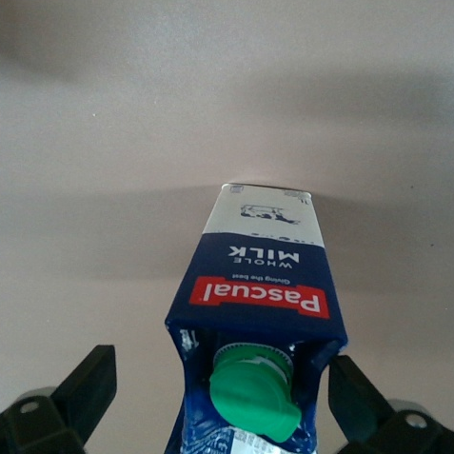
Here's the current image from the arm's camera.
Input: Where's the green cap at pixel x=251, y=375 relative to the claw, left or right?
Output: right
